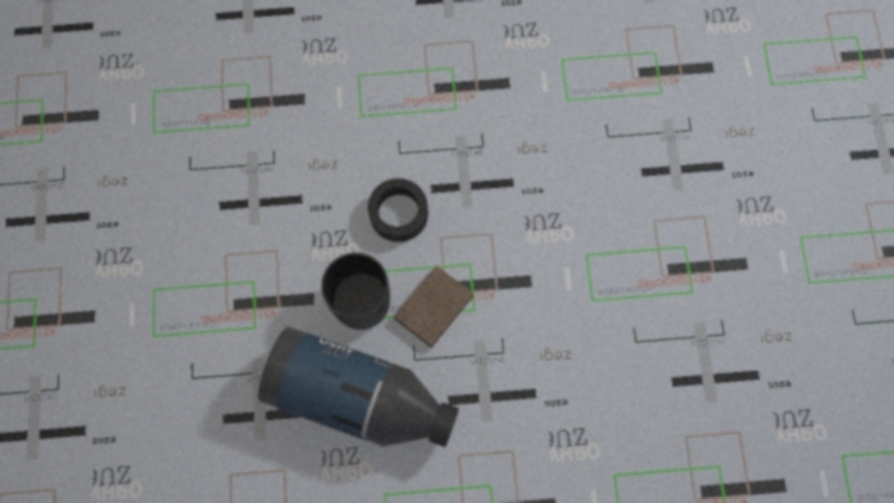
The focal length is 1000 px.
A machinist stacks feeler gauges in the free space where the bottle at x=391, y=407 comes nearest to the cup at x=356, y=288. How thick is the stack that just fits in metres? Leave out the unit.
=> 0.017
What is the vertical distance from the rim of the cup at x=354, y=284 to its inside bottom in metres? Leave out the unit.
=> 0.049
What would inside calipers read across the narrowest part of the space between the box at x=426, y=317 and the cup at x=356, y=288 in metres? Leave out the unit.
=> 0.006
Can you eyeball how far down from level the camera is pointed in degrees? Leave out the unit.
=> 74
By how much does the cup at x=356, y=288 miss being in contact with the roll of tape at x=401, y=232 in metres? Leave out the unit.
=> 0.029
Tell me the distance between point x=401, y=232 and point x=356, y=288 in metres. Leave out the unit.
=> 0.055
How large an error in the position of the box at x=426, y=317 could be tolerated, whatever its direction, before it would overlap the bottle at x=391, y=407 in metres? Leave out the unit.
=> 0.029
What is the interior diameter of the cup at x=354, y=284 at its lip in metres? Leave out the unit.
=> 0.045
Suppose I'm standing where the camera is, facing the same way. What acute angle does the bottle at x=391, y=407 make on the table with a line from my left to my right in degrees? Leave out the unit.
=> 20
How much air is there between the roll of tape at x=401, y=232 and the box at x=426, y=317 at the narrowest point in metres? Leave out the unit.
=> 0.030
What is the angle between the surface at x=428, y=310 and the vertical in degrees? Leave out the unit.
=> 90
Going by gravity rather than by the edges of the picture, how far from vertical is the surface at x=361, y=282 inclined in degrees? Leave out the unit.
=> 89
